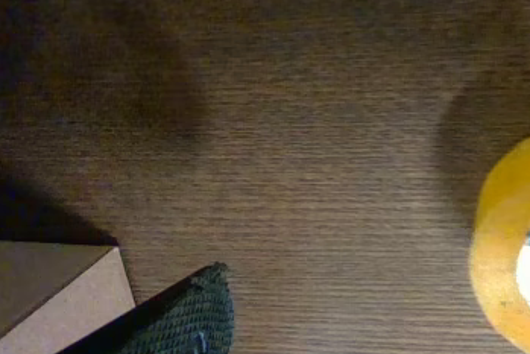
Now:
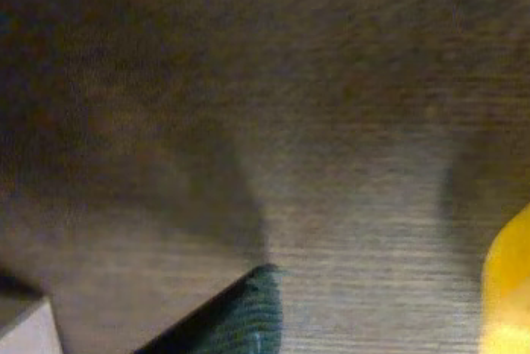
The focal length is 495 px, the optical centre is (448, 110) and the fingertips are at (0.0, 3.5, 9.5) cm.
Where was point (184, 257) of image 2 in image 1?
[238, 215]
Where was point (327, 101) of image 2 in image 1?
[355, 75]
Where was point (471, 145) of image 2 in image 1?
[472, 107]
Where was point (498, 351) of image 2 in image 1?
[485, 258]
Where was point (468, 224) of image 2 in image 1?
[472, 176]
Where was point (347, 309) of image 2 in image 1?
[374, 256]
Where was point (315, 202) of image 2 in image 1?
[345, 162]
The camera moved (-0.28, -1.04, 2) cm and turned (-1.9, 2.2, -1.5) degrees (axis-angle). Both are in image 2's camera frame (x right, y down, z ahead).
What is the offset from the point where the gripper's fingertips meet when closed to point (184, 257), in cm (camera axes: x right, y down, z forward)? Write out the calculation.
Same point in image 1: (238, 215)
Lens distortion: small
With the camera's turn undone = (238, 215) rotated by (1.9, -2.2, 1.5) degrees = (214, 194)
Disparity in y = 194 − 257 = -63 px
Pixels from centre = 194 − 110 = 84 px
Depth = (focal length × move down − pixels from centre × move ahead) / disparity = (495 × (-1.04) − 84 × 2) / (-63) = (-514.8 − 168) / (-63) = -682.8 / (-63) = 10.8 cm
Right of the camera = (x − centre x) × depth / focal length = (184 − 448) × 10.8 / 495 = -5.8 cm
Down from the camera = (y − centre y) × depth / focal length = (257 − 110) × 10.8 / 495 = 3.2 cm
From the fingertips = (right, down, depth) − fingertips = (-5.8, 3.2, 10.8) − (0.0, 3.5, 9.5) = (-5.8, -0.3, 1.3) cm
If I closed now, would that point be between the fingertips? no
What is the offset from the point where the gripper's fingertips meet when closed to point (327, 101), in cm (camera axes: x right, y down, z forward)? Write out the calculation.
Same point in image 1: (355, 75)
Lens distortion: small
With the camera's turn undone = (355, 75) rotated by (1.9, -2.2, 1.5) degrees = (336, 55)
Disparity in y = 55 − 101 = -46 px
Pixels from centre = 55 − 110 = -55 px
Depth = (focal length × move down − pixels from centre × move ahead) / disparity = (495 × (-1.04) − (-55) × 2) / (-46) = (-514.8 − (-110)) / (-46) = -404.8 / (-46) = 8.8 cm
Right of the camera = (x − centre x) × depth / focal length = (327 − 448) × 8.8 / 495 = -2.2 cm
Down from the camera = (y − centre y) × depth / focal length = (101 − 110) × 8.8 / 495 = -0.2 cm
From the fingertips = (right, down, depth) − fingertips = (-2.2, -0.2, 8.8) − (0.0, 3.5, 9.5) = (-2.2, -3.7, -0.7) cm
If I closed now, would that point be between the fingertips? no
